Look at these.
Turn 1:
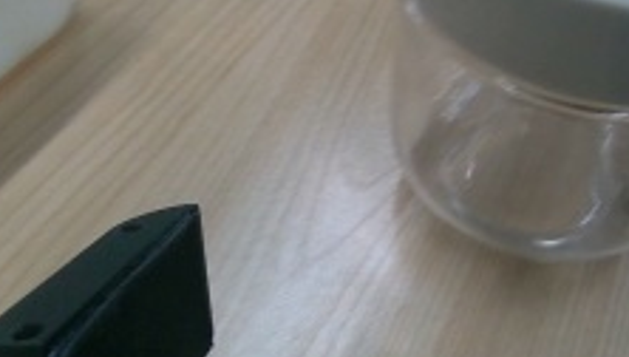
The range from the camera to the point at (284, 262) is 0.162 m.
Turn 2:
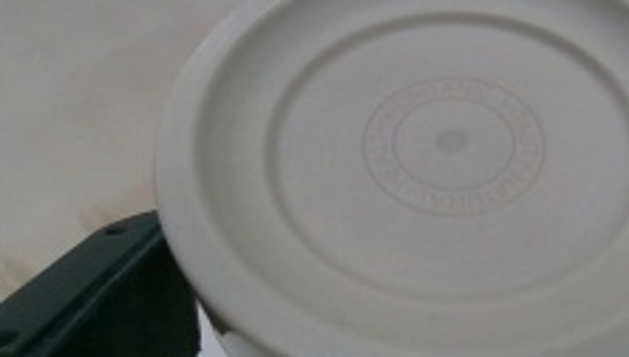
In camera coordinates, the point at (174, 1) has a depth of 0.153 m.
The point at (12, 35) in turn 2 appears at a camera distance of 0.140 m.
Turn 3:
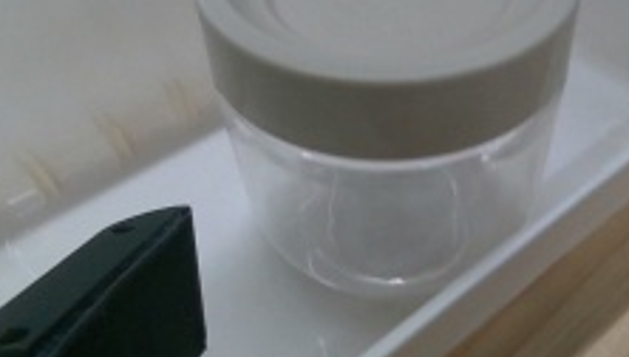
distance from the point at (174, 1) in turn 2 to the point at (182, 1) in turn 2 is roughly 0.002 m
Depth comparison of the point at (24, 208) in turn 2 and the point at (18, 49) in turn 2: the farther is the point at (24, 208) in turn 2.
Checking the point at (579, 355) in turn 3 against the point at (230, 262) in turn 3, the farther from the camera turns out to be the point at (230, 262) in turn 3.
